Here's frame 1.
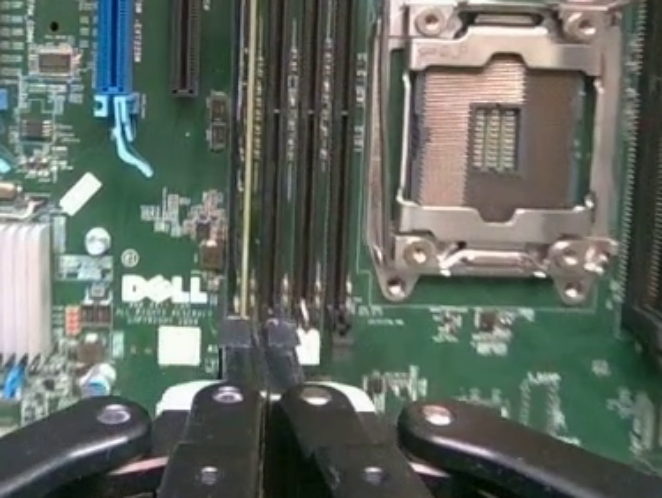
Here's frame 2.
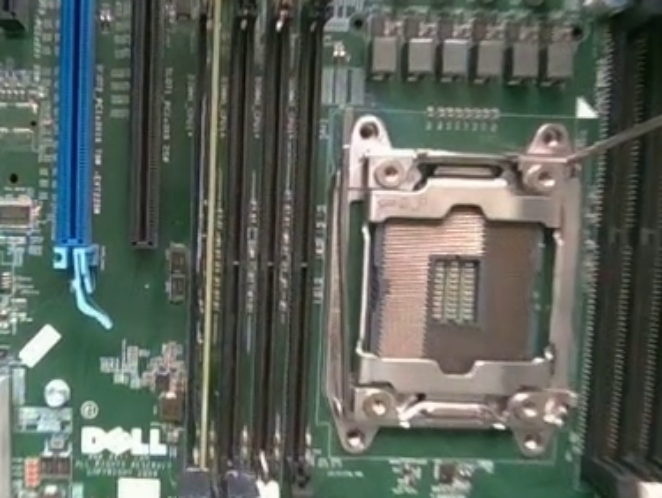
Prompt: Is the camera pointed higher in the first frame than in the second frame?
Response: no

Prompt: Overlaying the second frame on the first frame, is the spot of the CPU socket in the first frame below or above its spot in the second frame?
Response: above

